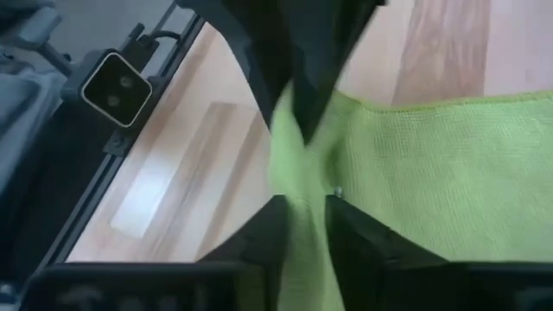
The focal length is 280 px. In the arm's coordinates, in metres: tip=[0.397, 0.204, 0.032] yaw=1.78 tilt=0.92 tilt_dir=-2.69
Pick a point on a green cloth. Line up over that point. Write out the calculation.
Green cloth: pixel (441, 167)
Going straight down, the gripper lands at: (305, 205)
Error right in the image: about 0.064 m
Error up in the image: about 0.030 m
Image right, in the arm's axes = (cos(yaw), sin(yaw)) = (cos(1.78), sin(1.78)) = (-0.208, 0.978)
Image up, in the arm's axes = (-sin(yaw), cos(yaw)) = (-0.978, -0.208)
Move = error right * image right + error up * image up = 0.064 * (-0.208, 0.978) + 0.030 * (-0.978, -0.208) = (-0.043, 0.056) m
New position = tip + move = (0.397, 0.204) + (-0.043, 0.056) = (0.354, 0.260) m
Length of the move = sqrt((-0.043)^2 + 0.056^2) = 0.071 m
Lined up already (within 0.02 m)? 0.071 >= 0.02, so no
